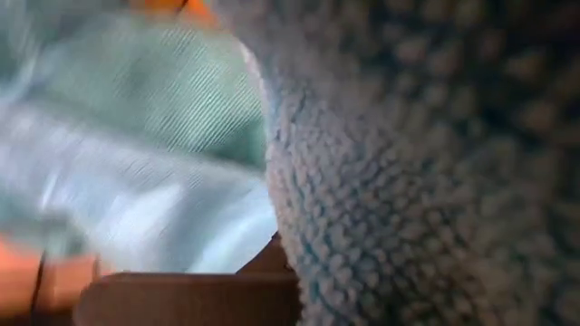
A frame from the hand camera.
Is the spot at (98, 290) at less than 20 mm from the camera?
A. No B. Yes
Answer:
A
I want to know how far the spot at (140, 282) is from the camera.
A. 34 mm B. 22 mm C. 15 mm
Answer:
A
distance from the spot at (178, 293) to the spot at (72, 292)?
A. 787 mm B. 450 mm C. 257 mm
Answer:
C
